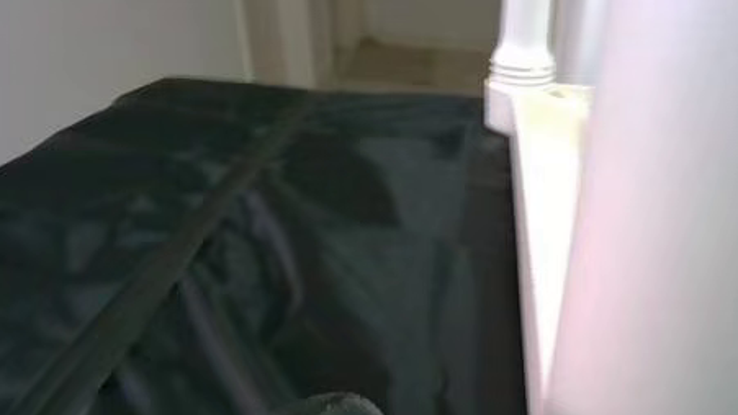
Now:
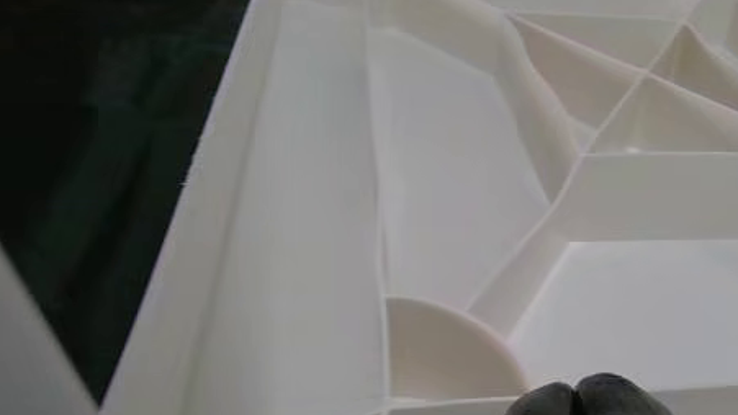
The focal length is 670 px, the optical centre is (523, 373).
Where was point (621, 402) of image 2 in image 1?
on the gripper
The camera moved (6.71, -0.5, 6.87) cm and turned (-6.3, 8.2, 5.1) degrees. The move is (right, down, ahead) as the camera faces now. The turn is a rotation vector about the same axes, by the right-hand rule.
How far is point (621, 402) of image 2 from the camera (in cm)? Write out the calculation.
In image 1: it moves with the camera, so can't triangulate
Depth by eye ~ 8.1 cm
